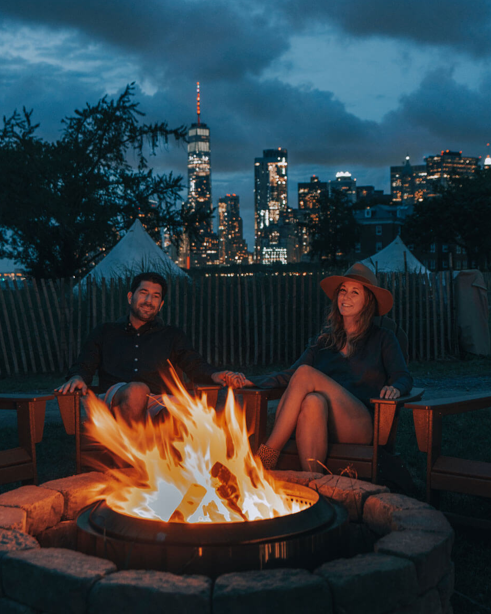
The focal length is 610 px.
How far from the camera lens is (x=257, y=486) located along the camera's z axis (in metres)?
2.59

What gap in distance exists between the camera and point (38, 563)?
6.10 ft

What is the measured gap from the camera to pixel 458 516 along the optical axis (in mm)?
3075

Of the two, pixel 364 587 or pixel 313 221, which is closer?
pixel 364 587

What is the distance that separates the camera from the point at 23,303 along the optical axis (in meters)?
9.40

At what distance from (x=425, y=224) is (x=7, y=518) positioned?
4616 centimetres

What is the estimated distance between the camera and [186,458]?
2637mm

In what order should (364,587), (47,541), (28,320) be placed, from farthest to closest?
(28,320)
(47,541)
(364,587)

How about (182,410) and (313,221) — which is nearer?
(182,410)

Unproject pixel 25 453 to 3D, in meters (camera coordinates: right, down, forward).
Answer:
(-1.12, 0.75, 3.11)

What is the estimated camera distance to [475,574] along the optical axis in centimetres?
274

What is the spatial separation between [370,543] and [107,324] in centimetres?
217

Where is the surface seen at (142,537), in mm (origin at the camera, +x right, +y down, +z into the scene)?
(-347, 777, 2053)

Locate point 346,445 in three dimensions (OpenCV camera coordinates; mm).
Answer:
(544, 740, 3273)

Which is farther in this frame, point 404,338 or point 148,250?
point 148,250

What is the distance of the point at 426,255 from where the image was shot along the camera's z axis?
73.5 meters

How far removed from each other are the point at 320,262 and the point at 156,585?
65632 millimetres

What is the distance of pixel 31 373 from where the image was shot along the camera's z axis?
957 cm

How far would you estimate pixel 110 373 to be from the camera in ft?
12.8

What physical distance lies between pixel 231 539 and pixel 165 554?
0.72 ft

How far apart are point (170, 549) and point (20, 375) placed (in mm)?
8106

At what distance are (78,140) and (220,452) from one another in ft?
69.0

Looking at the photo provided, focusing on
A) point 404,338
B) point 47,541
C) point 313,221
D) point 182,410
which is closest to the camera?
point 47,541
